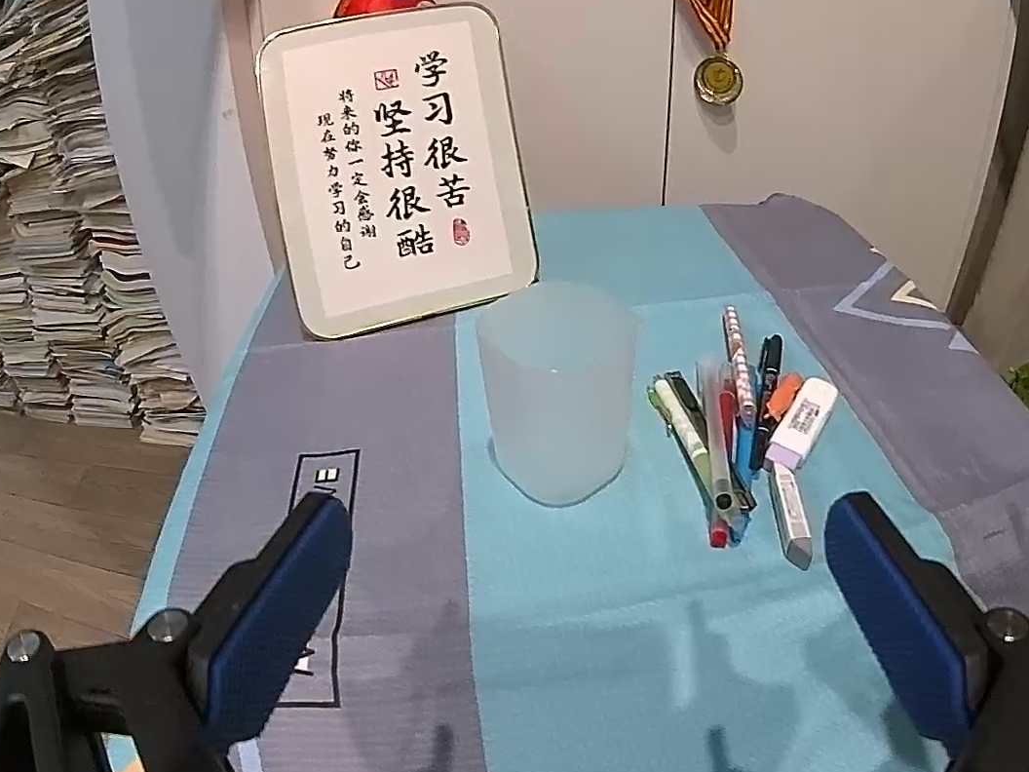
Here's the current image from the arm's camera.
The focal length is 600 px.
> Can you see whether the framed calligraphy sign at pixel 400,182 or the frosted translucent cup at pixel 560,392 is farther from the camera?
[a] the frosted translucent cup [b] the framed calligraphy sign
b
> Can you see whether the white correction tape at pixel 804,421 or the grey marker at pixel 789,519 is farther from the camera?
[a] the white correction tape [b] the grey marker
a
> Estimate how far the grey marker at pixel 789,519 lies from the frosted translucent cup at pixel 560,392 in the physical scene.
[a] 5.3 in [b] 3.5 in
a
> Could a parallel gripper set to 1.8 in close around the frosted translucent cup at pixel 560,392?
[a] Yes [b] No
b
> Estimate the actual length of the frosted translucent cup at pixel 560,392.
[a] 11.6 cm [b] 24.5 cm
a
